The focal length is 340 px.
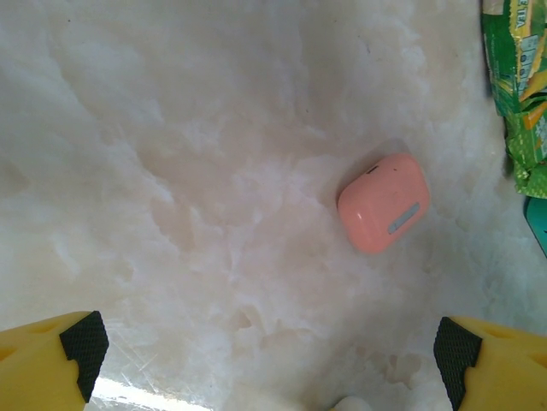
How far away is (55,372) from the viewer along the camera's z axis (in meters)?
0.07

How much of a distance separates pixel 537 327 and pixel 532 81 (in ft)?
0.83

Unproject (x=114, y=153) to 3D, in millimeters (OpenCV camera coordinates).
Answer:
(-64, -23, 138)

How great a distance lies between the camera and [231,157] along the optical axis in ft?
0.53

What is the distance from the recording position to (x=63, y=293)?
138 mm

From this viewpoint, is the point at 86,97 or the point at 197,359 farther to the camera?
the point at 197,359

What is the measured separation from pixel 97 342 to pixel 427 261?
0.734ft

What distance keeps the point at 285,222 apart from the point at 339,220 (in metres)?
0.04

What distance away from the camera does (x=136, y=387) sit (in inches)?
6.25

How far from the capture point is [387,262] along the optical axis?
0.734ft

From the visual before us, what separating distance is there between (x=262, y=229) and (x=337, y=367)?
0.369 ft

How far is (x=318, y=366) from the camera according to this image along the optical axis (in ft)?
0.69

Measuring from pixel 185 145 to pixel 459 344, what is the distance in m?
0.12

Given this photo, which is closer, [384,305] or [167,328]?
[167,328]

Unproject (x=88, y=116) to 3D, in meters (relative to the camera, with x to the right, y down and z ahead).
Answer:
(-0.071, -0.036, 0.132)

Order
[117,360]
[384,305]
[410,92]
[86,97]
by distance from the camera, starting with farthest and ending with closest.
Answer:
[384,305] > [410,92] > [117,360] > [86,97]

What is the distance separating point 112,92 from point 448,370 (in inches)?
5.84

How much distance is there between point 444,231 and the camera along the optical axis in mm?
246

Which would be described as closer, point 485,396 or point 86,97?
point 485,396

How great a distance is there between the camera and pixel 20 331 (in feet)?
0.25

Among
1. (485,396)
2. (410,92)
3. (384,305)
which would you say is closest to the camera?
(485,396)

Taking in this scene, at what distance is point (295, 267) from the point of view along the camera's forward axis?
0.623ft

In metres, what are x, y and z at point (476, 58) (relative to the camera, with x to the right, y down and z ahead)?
(0.145, -0.104, 0.231)
